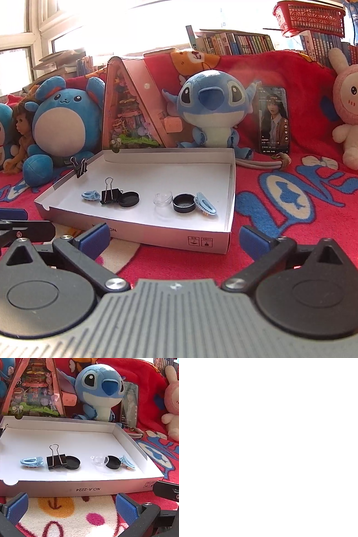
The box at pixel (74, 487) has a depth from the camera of 23.3 cm.
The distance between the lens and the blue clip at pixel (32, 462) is 27.2 cm.
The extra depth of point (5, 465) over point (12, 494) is 5.1 cm.
